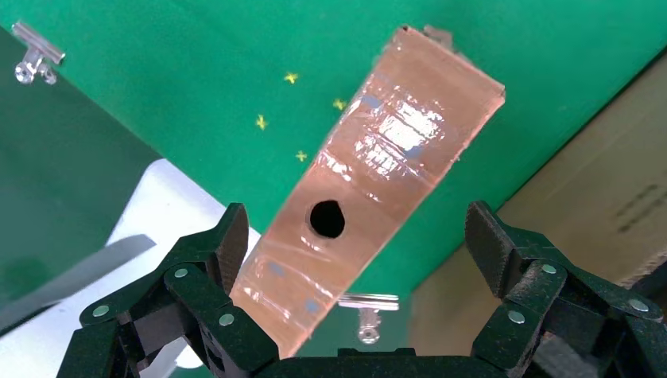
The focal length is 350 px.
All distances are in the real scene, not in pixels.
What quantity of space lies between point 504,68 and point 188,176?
406 mm

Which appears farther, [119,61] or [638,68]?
[119,61]

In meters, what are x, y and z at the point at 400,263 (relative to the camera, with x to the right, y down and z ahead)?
(0.084, 0.094, 0.434)

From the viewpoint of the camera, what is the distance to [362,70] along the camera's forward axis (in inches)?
14.72

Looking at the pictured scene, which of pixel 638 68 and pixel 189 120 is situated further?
pixel 189 120

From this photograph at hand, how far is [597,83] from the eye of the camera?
0.323m

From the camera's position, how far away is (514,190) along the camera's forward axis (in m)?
0.371

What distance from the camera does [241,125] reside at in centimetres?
43.3

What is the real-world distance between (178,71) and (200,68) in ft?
0.107

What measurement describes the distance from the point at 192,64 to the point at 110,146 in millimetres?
194

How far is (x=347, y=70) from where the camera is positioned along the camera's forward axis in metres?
0.377

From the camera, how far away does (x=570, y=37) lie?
0.320 meters

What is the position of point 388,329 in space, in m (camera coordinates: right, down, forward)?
(0.075, 0.191, 0.468)

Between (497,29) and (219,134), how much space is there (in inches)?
13.24

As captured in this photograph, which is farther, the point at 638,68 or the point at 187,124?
the point at 187,124

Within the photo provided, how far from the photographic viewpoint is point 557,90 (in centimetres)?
33.4

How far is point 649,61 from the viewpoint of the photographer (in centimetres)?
31.0

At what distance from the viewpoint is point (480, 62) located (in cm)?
34.5

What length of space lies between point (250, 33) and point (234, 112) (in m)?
0.094

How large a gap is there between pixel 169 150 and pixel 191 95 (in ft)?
0.281

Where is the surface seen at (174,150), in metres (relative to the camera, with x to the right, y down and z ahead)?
(-0.215, -0.053, 0.469)
